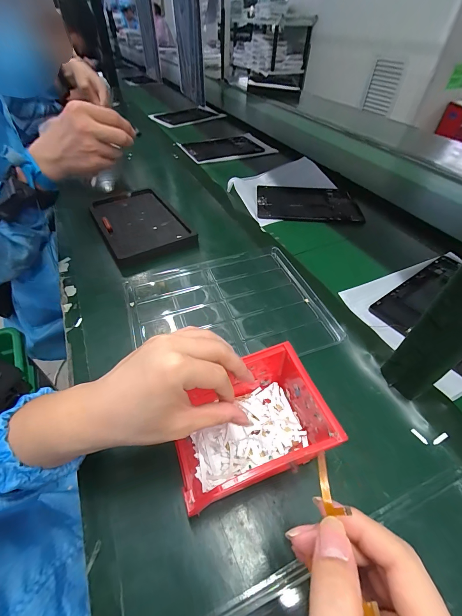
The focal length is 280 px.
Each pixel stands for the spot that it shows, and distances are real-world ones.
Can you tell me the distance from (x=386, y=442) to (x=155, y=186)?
81.3cm

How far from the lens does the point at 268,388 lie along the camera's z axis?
1.071ft

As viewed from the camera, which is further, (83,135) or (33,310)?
(33,310)

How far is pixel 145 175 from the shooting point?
32.77 inches

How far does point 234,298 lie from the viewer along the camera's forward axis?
0.434 m

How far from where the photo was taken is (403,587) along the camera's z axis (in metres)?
0.121

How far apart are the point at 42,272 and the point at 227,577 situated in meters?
0.676

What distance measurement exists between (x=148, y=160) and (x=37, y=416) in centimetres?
86.1

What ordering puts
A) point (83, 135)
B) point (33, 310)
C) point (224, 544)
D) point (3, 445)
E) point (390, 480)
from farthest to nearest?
1. point (33, 310)
2. point (83, 135)
3. point (390, 480)
4. point (224, 544)
5. point (3, 445)

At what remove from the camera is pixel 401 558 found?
12.7cm

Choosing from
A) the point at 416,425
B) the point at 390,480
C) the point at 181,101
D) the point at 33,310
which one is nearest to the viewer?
the point at 390,480

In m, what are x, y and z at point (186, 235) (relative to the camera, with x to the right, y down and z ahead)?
(-0.086, -0.139, 0.533)

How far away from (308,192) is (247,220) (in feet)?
0.810

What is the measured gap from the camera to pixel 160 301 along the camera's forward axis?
431mm

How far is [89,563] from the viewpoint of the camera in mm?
228

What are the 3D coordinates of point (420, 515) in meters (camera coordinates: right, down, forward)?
(0.172, 0.188, 0.251)

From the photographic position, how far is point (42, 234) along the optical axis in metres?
0.490

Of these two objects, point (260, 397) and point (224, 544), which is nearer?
point (224, 544)

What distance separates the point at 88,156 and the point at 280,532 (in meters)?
0.513

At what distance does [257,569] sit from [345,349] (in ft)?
0.804

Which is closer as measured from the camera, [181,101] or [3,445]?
[3,445]

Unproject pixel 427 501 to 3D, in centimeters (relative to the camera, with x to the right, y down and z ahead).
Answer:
(18.3, 18.0, 25.7)

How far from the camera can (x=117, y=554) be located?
0.775 feet
